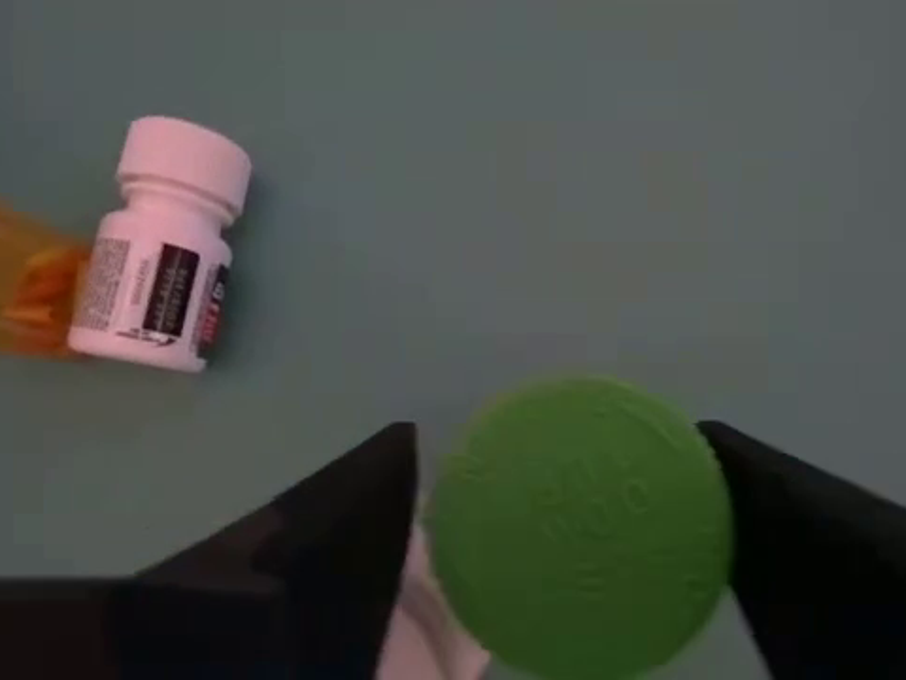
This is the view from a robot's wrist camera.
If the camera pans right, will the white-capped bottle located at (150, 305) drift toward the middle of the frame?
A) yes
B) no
B

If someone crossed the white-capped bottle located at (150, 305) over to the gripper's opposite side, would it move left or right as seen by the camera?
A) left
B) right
B

